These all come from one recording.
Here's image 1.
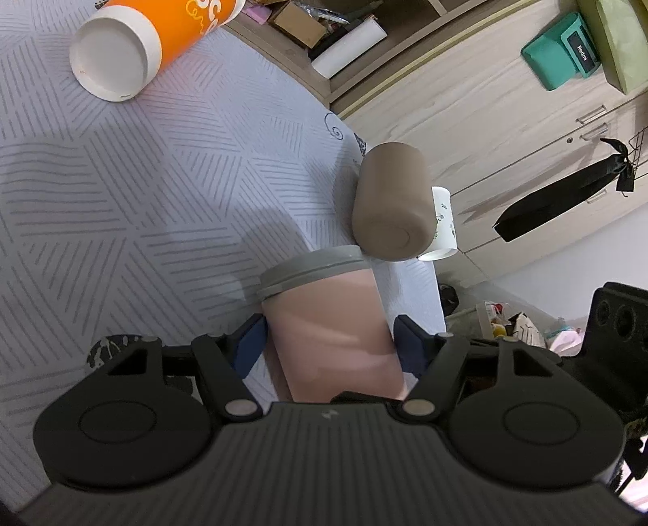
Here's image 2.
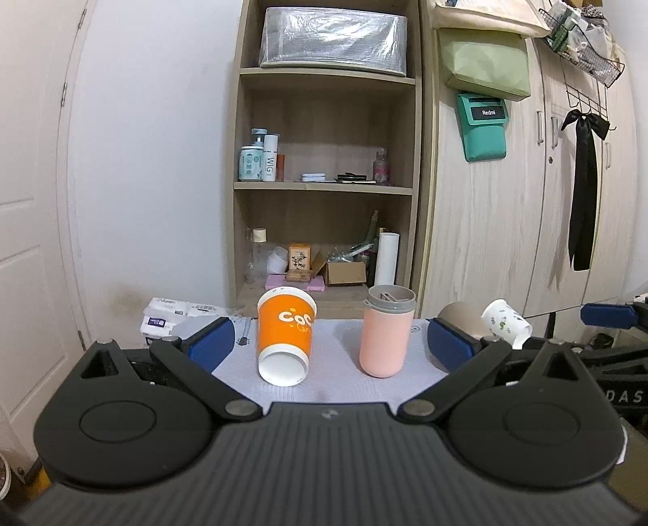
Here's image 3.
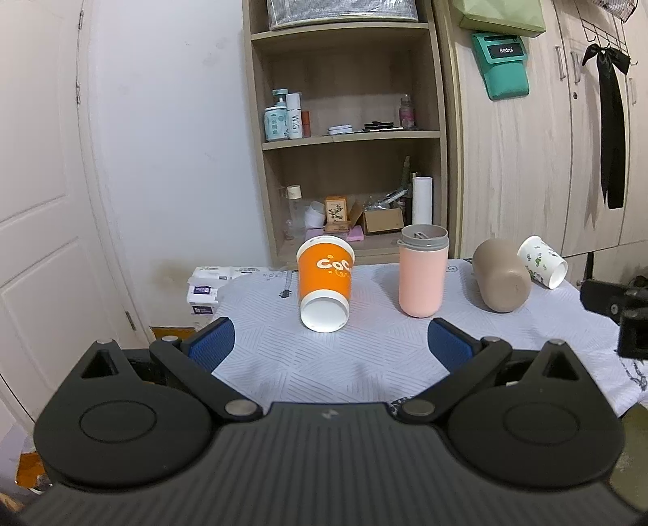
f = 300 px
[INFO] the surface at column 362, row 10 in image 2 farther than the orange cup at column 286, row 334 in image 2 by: 14.0 in.
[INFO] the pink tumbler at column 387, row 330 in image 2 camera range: 13.2 in.
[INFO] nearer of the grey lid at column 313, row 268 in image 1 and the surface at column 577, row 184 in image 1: The grey lid at column 313, row 268 in image 1.
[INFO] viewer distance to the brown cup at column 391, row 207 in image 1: 8.9 in.
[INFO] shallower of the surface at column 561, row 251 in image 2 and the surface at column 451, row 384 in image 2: The surface at column 451, row 384 in image 2.
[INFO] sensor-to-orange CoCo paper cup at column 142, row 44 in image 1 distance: 3.9 in.
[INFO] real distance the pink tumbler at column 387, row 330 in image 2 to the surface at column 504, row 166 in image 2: 24.1 in.
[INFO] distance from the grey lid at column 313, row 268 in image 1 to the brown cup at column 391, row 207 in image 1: 4.6 in.
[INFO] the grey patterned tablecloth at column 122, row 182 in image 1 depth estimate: 4.8 in.
